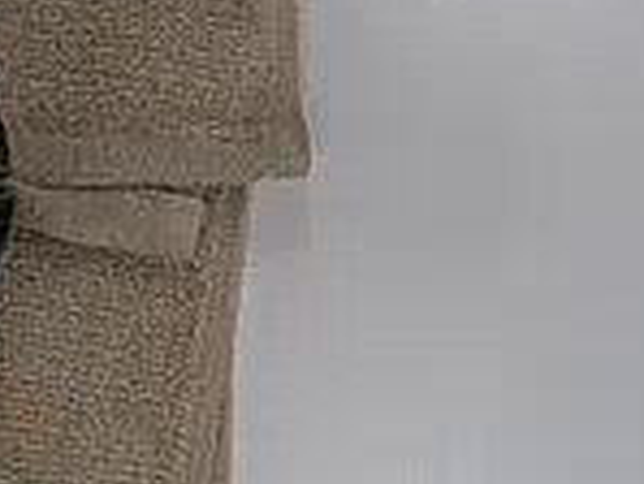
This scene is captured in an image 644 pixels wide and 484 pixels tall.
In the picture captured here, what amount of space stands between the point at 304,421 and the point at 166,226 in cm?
6.5

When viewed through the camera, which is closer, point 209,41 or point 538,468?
point 209,41

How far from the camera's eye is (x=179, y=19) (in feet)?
0.77

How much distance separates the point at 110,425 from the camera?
0.744ft

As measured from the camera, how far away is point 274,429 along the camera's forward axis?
0.25m

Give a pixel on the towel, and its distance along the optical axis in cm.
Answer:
[105, 222], 21.9 cm

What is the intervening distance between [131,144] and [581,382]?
0.518 feet

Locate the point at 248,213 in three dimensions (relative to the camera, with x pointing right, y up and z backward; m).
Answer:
(-0.019, 0.008, -0.246)

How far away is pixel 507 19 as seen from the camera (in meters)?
0.29

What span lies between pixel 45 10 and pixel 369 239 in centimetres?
10.5

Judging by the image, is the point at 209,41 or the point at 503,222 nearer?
the point at 209,41

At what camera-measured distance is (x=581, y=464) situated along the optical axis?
11.44 inches

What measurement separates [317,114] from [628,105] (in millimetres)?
118

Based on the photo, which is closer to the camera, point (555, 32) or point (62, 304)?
point (62, 304)

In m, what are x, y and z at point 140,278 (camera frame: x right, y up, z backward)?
(-0.044, -0.009, -0.231)

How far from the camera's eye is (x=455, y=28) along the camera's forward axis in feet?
0.92

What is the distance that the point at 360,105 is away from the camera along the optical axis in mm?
263

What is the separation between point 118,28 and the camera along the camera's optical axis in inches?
9.00
